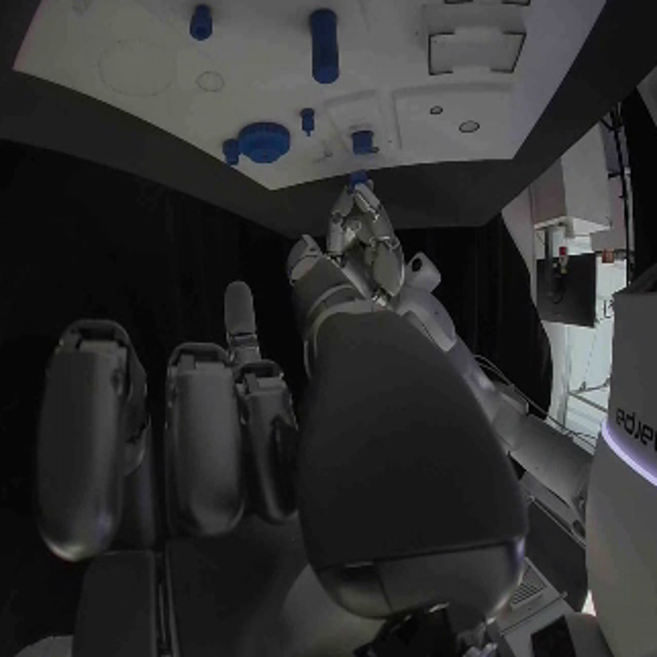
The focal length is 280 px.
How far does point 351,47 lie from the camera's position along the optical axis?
15.5cm

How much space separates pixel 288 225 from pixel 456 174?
0.433m

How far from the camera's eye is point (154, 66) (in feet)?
0.475

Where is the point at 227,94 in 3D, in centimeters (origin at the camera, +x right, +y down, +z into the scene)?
(-8.7, -17.0, 20.1)

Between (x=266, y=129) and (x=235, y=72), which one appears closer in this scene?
(x=235, y=72)

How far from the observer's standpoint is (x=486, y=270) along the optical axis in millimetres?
1294

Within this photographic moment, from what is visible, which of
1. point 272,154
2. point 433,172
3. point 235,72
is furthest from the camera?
point 433,172

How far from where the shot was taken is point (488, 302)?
1.282 meters

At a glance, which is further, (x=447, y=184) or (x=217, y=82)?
(x=447, y=184)

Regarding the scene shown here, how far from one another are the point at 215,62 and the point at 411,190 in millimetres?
402

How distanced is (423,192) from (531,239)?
1432 millimetres

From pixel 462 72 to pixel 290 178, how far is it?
28.6 cm

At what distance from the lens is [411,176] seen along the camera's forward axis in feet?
1.365

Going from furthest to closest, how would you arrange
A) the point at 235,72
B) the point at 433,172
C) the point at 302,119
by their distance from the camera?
the point at 433,172 > the point at 302,119 > the point at 235,72

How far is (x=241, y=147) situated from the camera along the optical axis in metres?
0.274

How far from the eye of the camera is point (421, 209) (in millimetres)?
592

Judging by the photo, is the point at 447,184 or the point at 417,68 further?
the point at 447,184

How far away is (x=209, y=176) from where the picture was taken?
1.189ft

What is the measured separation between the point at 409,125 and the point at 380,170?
133 millimetres

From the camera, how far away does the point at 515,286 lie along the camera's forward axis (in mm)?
1349

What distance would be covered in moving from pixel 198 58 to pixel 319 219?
0.513 metres

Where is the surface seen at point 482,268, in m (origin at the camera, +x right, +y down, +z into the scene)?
(0.799, -0.253, 1.286)

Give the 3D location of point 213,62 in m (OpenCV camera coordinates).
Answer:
(-0.084, -0.166, 0.161)
